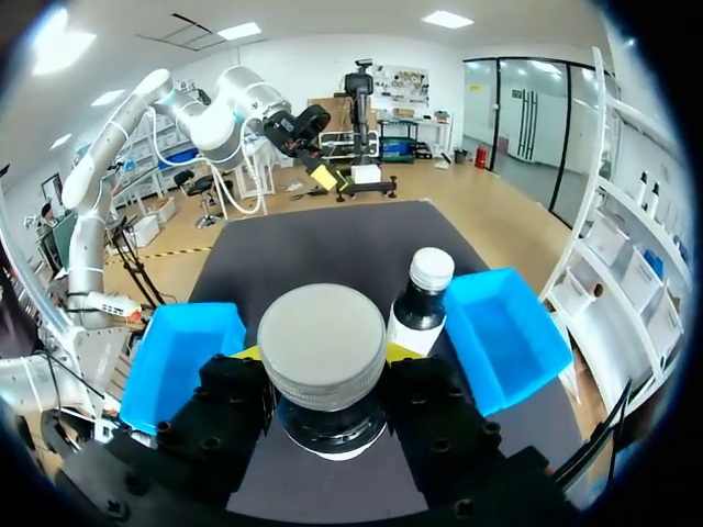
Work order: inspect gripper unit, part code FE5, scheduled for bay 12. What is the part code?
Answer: The part code is FE5.
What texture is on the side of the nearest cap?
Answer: Fine vertical ridges
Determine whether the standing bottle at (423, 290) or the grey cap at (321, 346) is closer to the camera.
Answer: The grey cap, by the look of it.
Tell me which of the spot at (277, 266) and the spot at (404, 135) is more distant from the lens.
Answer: The spot at (404, 135) is the farther one.
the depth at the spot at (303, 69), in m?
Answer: Approximately 2.95 m.
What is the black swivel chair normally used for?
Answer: Sitting on
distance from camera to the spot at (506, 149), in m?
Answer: Close to 2.87 m.
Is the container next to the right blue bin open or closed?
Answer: It is closed with a screw cap.
